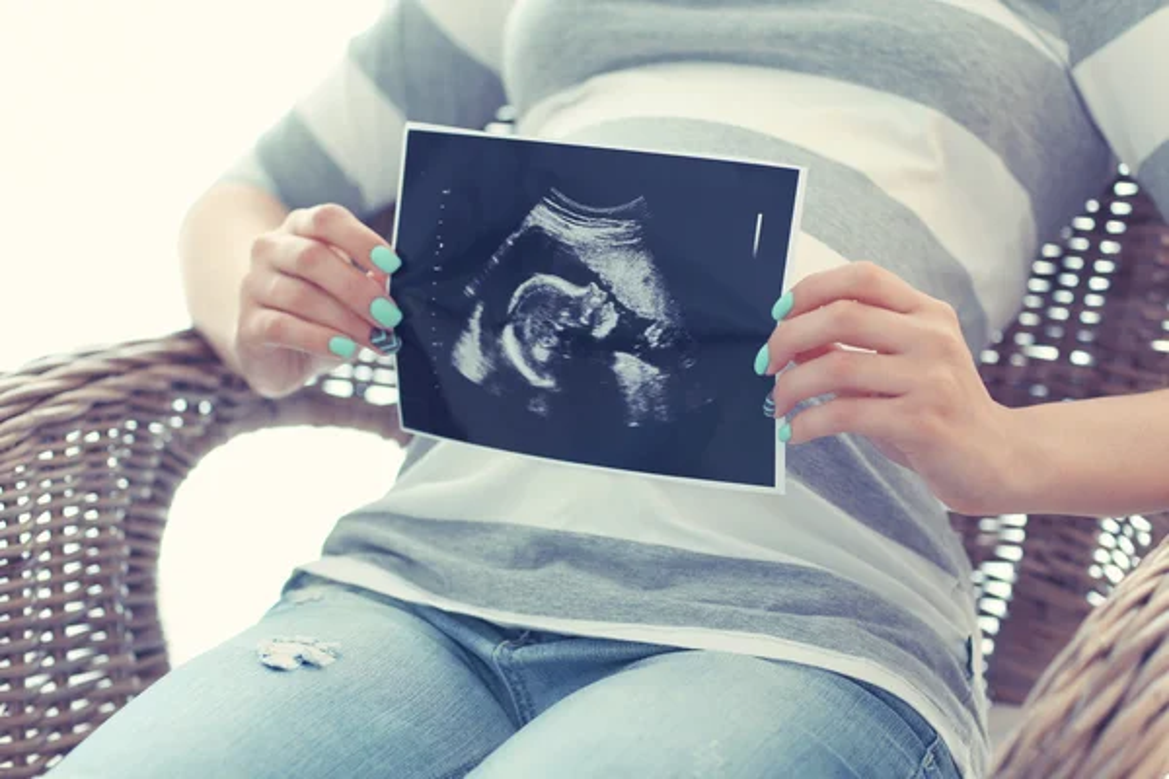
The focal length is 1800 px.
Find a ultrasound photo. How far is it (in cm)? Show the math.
Location: (591, 304)
Endpoints: (392, 238), (770, 378)
Apparent span = sqrt((770 - 392)^2 + (378 - 238)^2) = 403 px
Real span ≈ 15.3 cm
Distance from the camera = focal length * real span / apparent span = 1800 * 15.3 / 403 = 68.3 cm
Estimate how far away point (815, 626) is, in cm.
67.9
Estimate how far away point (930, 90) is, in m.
0.761
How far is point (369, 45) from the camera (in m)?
0.888
